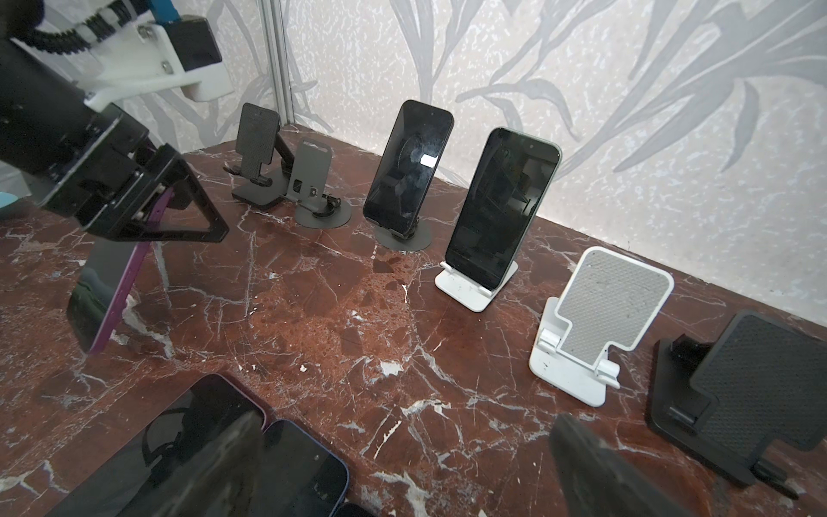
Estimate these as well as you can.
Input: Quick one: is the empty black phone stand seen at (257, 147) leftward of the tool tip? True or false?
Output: True.
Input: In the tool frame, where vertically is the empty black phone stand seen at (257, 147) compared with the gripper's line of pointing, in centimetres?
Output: up by 3.7
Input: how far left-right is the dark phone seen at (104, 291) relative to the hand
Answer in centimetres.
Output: left by 22.3
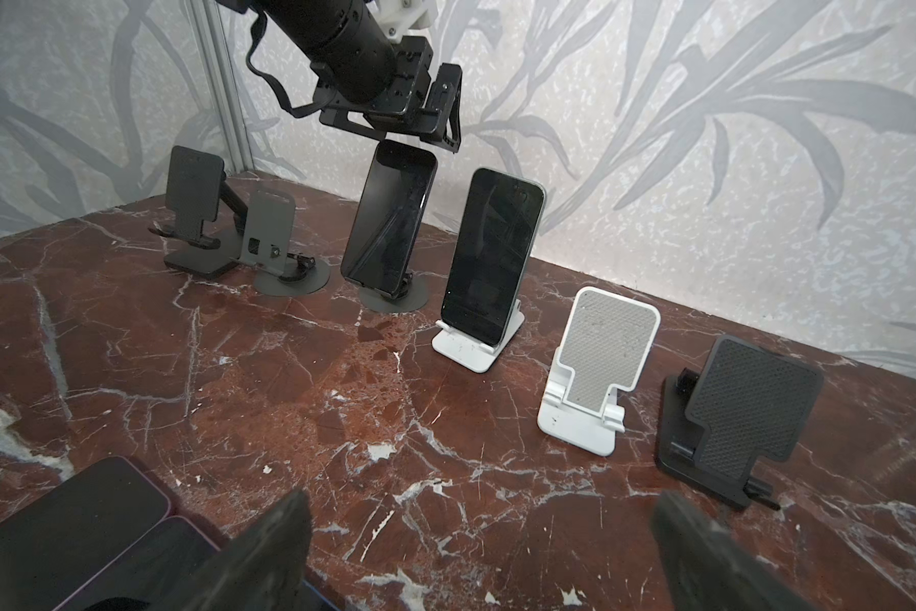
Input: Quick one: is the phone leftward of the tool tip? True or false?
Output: True.
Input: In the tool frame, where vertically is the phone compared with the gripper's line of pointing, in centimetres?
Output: up by 0.6
